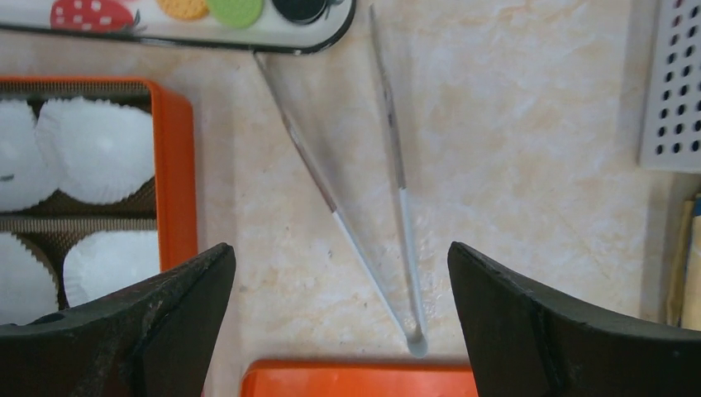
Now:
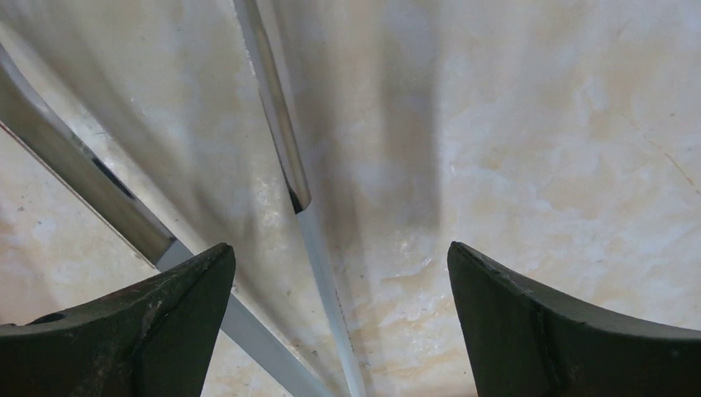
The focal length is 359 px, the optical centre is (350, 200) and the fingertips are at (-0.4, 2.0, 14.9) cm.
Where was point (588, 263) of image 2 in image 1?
[522, 267]
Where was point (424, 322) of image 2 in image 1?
[430, 293]
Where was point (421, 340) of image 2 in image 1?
[427, 305]
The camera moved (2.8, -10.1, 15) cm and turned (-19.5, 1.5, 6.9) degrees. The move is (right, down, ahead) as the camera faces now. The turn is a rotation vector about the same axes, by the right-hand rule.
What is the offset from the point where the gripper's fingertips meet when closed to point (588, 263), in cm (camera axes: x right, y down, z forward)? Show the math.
Match in image 1: (522, 267)
Lens distortion: small
Corrected for the turn = (522, 267) rotated by (19.5, -1.5, -6.9) degrees = (511, 123)
Parallax in y = 123 − 263 = -140 px
Pixels from centre = 123 − 200 = -77 px
Depth = (focal length × move down − pixels from centre × move ahead) / parallax = (359 × (-10.1) − (-77) × 15) / (-140) = (-3625.9 − (-1155)) / (-140) = -2470.9 / (-140) = 17.6 cm
Right of the camera = (x − centre x) × depth / focal length = (588 − 350) × 17.6 / 359 = 11.7 cm
Down from the camera = (y − centre y) × depth / focal length = (263 − 200) × 17.6 / 359 = 3.1 cm
From the fingertips = (right, down, depth) − fingertips = (11.7, 3.1, 17.6) − (-0.4, 2.0, 14.9) = (12.1, 1.1, 2.7) cm
Would the fingertips close on that exact spot? no
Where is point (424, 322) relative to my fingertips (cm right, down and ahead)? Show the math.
Match in image 1: (430, 293)
Lens distortion: small
Corrected for the turn = (430, 293) rotated by (19.5, -1.5, -6.9) degrees = (421, 159)
Parallax in y = 159 − 322 = -163 px
Pixels from centre = 159 − 200 = -41 px
Depth = (focal length × move down − pixels from centre × move ahead) / parallax = (359 × (-10.1) − (-41) × 15) / (-163) = (-3625.9 − (-615)) / (-163) = -3010.9 / (-163) = 18.5 cm
Right of the camera = (x − centre x) × depth / focal length = (424 − 350) × 18.5 / 359 = 3.8 cm
Down from the camera = (y − centre y) × depth / focal length = (322 − 200) × 18.5 / 359 = 6.3 cm
From the fingertips = (right, down, depth) − fingertips = (3.8, 6.3, 18.5) − (-0.4, 2.0, 14.9) = (4.2, 4.3, 3.6) cm
Would the fingertips close on that exact spot? no
